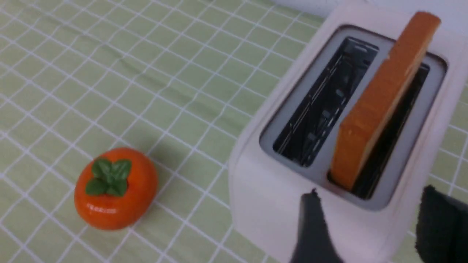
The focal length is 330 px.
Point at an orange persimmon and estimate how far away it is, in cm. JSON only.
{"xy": [116, 187], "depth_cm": 36.0}
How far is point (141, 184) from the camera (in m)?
0.374
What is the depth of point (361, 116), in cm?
19.5
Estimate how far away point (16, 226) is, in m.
0.406
